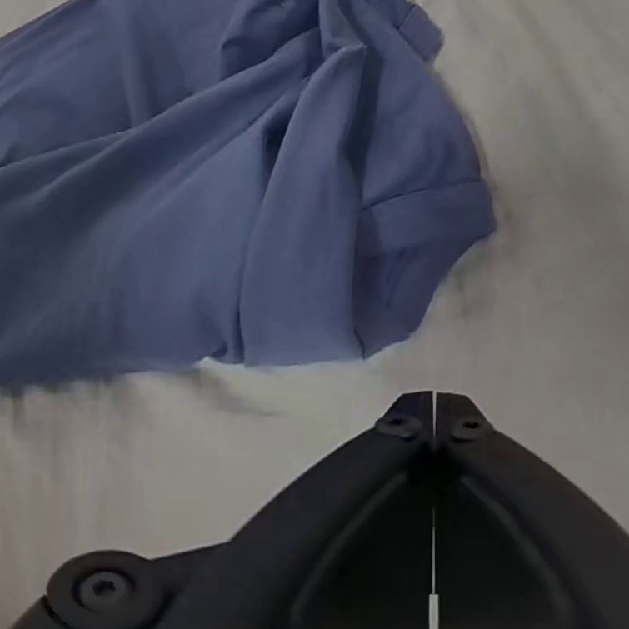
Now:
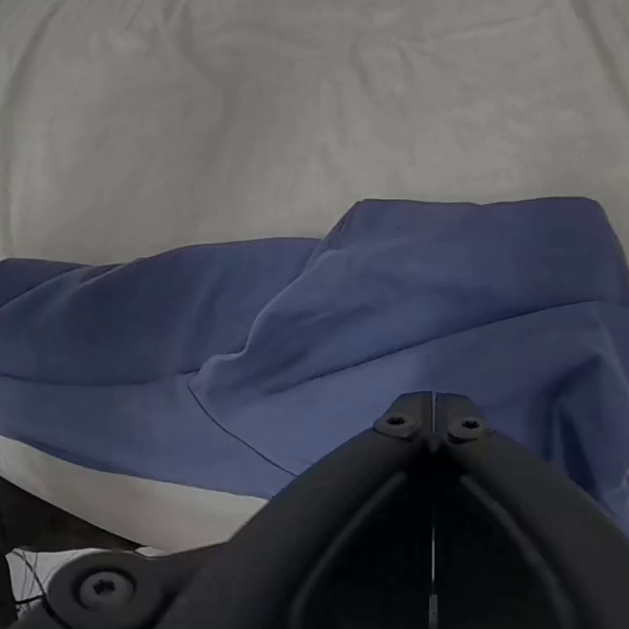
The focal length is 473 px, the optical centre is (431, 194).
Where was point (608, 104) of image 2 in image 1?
[551, 117]
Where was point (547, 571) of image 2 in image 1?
on the gripper
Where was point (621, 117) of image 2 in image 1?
[573, 136]
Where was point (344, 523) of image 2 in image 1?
on the gripper
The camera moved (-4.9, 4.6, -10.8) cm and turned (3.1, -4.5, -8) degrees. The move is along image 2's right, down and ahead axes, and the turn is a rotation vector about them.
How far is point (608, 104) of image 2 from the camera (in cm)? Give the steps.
Same point in image 1: (551, 117)
Lens distortion: too large to triangulate
Depth by eye ≈ 29.4 cm
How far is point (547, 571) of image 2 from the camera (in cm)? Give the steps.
Same point in image 1: it moves with the camera, so can't triangulate
Depth by eye ≈ 5.0 cm
